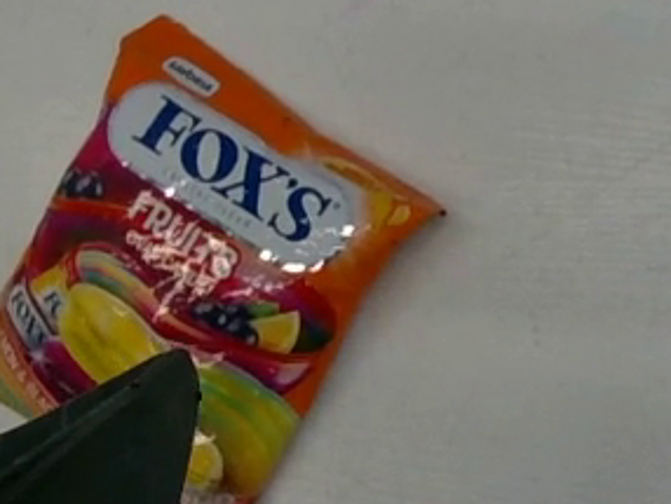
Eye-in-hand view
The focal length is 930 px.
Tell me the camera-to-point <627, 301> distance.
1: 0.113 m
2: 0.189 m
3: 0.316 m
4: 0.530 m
3
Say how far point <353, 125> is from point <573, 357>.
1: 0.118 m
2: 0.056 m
1
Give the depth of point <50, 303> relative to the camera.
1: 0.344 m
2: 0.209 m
1
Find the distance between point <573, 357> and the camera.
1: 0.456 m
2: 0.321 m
2
